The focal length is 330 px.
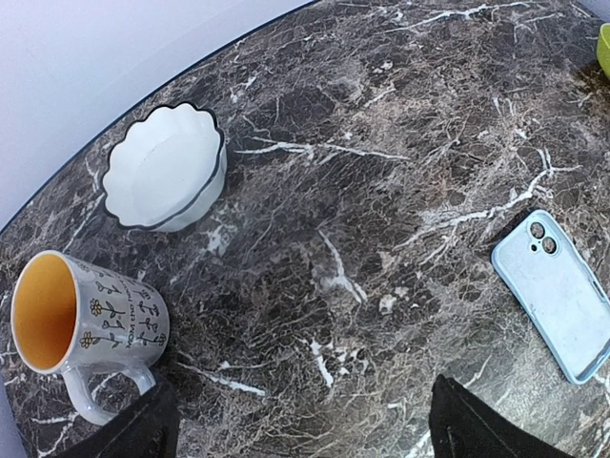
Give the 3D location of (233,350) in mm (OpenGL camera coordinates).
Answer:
(-53, -101, -260)

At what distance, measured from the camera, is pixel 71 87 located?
32.8 cm

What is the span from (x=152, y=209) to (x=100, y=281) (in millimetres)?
124

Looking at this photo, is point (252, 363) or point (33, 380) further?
point (33, 380)

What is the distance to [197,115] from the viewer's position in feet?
0.99

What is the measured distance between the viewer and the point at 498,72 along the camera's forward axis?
0.30 m

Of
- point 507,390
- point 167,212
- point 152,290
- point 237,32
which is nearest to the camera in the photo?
point 507,390

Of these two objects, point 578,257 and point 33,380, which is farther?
point 33,380

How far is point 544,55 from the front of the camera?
0.30m

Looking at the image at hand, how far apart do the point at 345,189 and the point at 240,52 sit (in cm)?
24.3

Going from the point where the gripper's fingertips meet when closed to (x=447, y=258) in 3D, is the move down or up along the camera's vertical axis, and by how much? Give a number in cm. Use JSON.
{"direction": "up", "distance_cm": 3.1}

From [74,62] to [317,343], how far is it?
1.393ft

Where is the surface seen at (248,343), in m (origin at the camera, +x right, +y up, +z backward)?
(-0.041, -0.095, -0.260)

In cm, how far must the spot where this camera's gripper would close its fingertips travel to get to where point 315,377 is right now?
16.1

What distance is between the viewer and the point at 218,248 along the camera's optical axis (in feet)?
0.96

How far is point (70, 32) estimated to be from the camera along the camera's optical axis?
0.895 ft

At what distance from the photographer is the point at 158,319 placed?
10.04 inches

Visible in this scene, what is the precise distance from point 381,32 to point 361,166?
20.0 centimetres

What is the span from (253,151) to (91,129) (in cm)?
27.2

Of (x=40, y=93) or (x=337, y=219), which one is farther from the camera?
(x=40, y=93)

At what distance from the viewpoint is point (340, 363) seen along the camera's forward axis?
0.790 ft

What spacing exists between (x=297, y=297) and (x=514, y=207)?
21.0cm

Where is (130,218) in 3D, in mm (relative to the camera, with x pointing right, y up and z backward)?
(-161, 12, -286)

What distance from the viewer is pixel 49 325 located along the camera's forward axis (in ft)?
0.66

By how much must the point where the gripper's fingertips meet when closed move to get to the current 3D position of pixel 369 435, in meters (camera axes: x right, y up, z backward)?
(0.054, -0.106, -0.125)

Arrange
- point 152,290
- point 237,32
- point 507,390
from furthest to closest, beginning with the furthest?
1. point 237,32
2. point 152,290
3. point 507,390

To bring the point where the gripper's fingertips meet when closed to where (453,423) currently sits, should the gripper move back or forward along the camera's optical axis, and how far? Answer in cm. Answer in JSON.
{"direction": "back", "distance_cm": 1.8}
